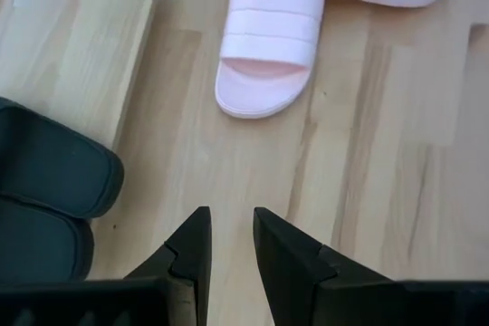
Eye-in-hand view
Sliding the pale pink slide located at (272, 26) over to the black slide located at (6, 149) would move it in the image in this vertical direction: down.
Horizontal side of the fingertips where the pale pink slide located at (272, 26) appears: right
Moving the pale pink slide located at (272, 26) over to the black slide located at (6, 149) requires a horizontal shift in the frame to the left.
